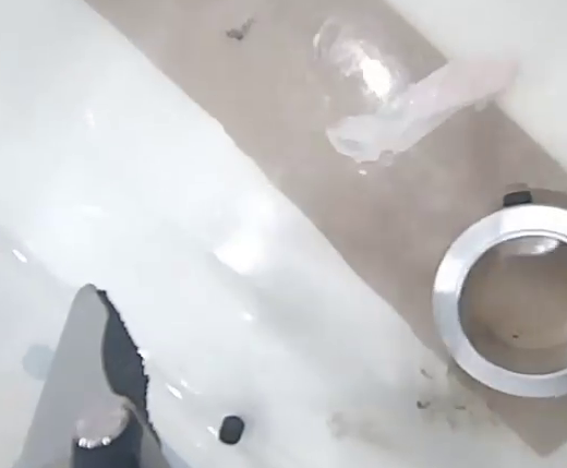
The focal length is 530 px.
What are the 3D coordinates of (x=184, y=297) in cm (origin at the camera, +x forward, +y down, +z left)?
(18.0, 2.1, 3.2)

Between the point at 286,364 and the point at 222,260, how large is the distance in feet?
0.13

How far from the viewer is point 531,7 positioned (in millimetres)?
120

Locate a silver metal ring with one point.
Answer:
[535, 315]

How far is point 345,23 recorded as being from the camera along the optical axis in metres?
0.14

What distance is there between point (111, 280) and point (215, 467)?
2.96 inches

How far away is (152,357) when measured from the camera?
0.19 meters

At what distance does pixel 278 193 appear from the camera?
0.520 feet

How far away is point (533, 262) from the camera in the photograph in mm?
129

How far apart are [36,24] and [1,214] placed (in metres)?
0.07

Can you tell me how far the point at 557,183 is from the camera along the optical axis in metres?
0.12

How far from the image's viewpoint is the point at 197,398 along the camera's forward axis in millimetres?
186

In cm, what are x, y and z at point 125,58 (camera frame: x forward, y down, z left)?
(17.3, -5.4, 4.7)

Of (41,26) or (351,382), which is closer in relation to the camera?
(351,382)

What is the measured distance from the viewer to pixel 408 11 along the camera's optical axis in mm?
133

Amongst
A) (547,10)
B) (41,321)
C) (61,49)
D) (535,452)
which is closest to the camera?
(547,10)

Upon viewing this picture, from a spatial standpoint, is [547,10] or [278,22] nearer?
[547,10]

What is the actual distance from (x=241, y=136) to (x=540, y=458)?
0.423 ft
